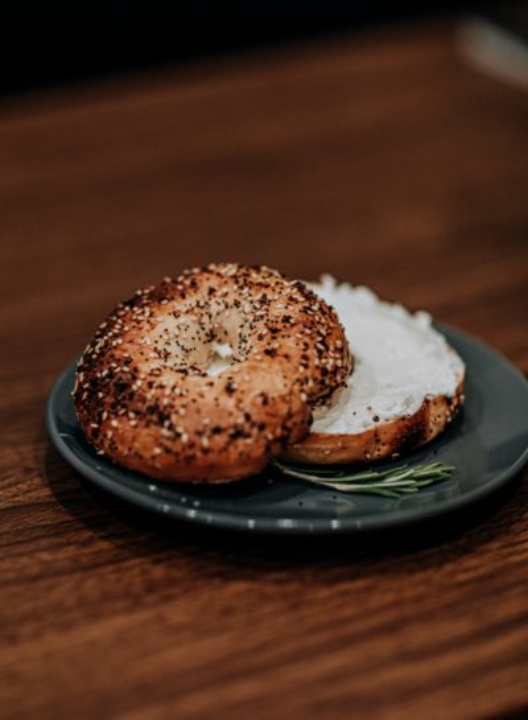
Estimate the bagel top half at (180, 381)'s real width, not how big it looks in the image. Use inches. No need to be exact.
around 4 in

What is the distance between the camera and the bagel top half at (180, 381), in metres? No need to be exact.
around 0.52 m

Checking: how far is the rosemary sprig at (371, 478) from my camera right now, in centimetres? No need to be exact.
around 53 cm

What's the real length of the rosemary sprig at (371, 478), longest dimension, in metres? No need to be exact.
around 0.07 m

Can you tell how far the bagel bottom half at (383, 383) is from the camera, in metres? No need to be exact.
around 0.57 m

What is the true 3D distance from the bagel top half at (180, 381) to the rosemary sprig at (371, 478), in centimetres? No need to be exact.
around 8 cm

